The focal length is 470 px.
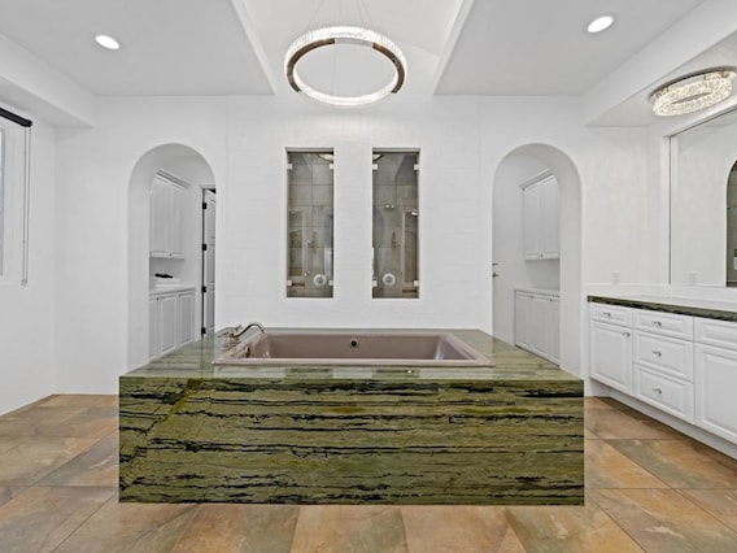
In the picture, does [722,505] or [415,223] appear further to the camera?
[415,223]

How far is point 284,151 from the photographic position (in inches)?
154

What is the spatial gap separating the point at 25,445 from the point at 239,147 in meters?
2.56

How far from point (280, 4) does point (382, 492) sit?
3.25 m

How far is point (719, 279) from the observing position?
10.9 feet

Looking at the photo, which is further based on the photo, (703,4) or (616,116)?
(616,116)

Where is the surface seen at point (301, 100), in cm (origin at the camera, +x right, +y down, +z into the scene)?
(-56, -146, 390)

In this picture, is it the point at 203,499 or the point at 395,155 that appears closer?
the point at 203,499

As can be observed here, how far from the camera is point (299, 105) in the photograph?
390cm

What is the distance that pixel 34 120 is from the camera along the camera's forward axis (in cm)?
355

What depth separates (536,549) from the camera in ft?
5.78

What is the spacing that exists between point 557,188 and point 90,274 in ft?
14.7

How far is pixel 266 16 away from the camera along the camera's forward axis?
11.3ft

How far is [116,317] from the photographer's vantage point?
12.5ft

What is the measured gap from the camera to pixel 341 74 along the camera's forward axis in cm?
396

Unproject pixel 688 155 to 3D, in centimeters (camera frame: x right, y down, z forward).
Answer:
(240, -91, 364)

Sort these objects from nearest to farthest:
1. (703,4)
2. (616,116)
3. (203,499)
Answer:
(203,499)
(703,4)
(616,116)

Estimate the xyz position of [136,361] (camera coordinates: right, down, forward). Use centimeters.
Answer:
(-199, 73, 397)

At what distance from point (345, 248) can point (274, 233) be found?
61cm

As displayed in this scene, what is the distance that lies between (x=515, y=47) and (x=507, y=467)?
258cm

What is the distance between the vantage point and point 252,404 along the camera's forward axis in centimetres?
205

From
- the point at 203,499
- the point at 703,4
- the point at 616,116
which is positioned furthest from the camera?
the point at 616,116

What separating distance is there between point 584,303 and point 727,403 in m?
1.47
